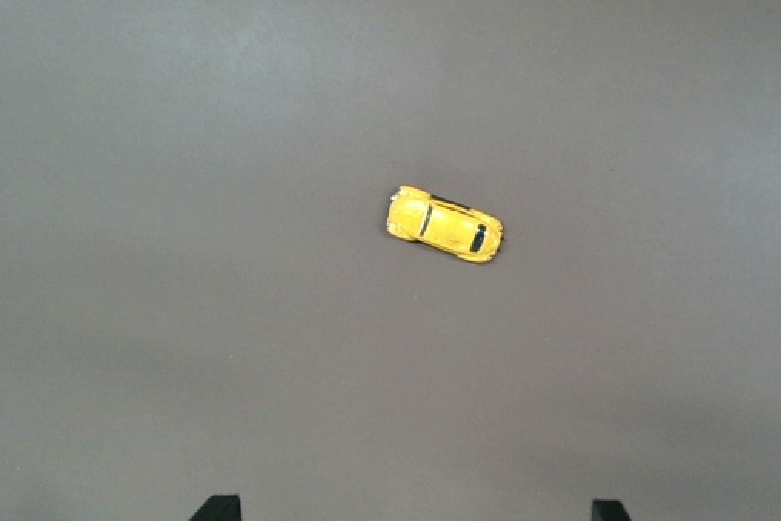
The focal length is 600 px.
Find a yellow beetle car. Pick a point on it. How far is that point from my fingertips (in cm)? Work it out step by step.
Where the fingertips would meet: pixel (421, 512), depth ≈ 16.4 cm
Yellow beetle car: pixel (454, 228), depth ≈ 53.8 cm
Ahead = object depth − fingertip depth = 53.8 − 16.4 = 37.4 cm
Right of the fingertips ≈ 0.5 cm
Down from the fingertips ≈ -12.1 cm
Straight-line distance = √(ahead² + right² + down²) = √(37.4² + 0.5² + (-12.1)²) = 39.3 cm
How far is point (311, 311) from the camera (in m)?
0.59
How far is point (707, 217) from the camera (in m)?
0.56
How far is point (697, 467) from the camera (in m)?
0.59
